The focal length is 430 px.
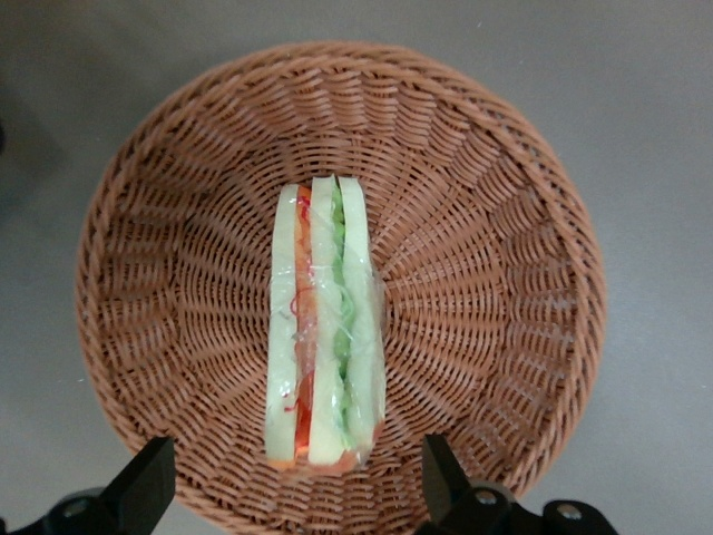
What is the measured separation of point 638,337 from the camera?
27.8 cm

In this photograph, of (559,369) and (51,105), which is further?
(51,105)

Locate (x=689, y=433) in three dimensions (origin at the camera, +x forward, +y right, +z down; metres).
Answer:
(0.286, 0.219, 0.106)

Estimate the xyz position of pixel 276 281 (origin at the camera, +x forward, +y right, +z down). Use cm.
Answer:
(20.8, -4.0, 0.4)

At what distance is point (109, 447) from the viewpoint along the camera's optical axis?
1.061ft

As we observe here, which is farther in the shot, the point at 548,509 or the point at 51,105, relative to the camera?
the point at 51,105

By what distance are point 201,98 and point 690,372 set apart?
13.36 inches

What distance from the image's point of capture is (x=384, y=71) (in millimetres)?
212

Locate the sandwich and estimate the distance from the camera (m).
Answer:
(323, 334), 0.188 m

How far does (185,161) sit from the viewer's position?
249mm

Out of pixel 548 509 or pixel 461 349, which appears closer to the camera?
pixel 548 509

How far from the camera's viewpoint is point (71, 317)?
30.9 cm

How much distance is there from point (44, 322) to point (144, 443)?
130 millimetres

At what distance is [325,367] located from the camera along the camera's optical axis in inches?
7.15

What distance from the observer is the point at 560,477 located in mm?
298

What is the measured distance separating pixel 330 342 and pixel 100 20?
259 millimetres

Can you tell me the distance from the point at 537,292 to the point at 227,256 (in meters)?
0.190

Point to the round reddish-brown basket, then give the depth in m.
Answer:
(479, 279), 0.264 m

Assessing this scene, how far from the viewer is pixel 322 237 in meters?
0.219
